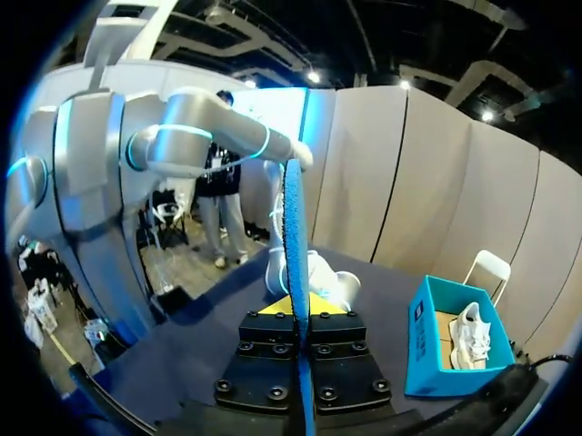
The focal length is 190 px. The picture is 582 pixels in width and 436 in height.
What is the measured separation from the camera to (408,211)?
4.637ft

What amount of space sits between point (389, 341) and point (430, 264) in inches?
60.22

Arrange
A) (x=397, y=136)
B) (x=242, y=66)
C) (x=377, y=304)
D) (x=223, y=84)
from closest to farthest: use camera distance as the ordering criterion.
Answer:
(x=377, y=304) → (x=397, y=136) → (x=223, y=84) → (x=242, y=66)

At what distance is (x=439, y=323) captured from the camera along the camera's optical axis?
0.48m

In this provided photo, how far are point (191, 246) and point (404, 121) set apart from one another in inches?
100.14

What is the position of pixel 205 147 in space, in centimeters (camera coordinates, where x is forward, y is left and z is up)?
(32.1, 19.3, 15.0)

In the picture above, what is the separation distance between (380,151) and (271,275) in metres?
1.32

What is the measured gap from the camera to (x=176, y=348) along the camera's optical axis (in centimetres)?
32.2

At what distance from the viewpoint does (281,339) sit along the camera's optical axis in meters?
0.07

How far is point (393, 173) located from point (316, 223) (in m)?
1.03

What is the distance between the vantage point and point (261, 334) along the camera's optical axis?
7.4cm

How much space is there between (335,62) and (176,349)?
540.0cm

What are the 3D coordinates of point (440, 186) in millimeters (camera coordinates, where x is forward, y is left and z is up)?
(1300, -1159, 312)

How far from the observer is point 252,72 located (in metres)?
3.53

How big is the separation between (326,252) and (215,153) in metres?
1.29

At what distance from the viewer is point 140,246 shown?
176.5 centimetres

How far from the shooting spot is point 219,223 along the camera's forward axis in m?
1.74

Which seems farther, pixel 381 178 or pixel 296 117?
pixel 296 117

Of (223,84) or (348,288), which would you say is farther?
(223,84)

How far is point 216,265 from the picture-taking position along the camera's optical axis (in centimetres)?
177.3

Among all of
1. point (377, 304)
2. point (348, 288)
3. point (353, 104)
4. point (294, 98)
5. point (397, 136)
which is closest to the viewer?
point (348, 288)

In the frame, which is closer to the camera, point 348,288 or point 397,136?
point 348,288

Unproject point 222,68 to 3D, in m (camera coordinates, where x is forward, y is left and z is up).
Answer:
(2.921, 1.815, 3.454)
